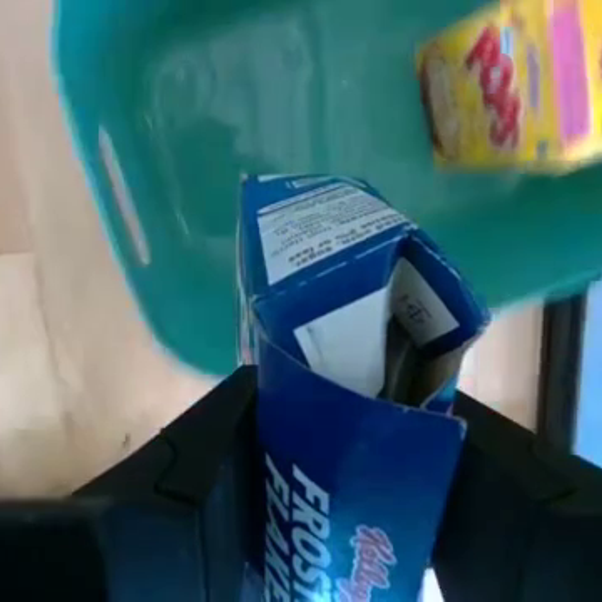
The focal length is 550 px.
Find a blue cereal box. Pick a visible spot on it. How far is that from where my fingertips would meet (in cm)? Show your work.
Where the fingertips would meet: pixel (337, 391), depth ~ 10.9 cm
Blue cereal box: pixel (362, 311), depth ~ 7.7 cm
Forward = object depth - fingertip depth = 7.7 - 10.9 = -3.2 cm
Right of the fingertips ~ 0.0 cm
Down from the fingertips ~ -1.7 cm
Straight-line distance = sqrt(forward**2 + right**2 + down**2) = sqrt((-3.2)**2 + 0.0**2 + (-1.7)**2) = 3.6 cm
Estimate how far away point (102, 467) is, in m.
0.363
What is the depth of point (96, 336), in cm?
33.9
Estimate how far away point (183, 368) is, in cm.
35.4
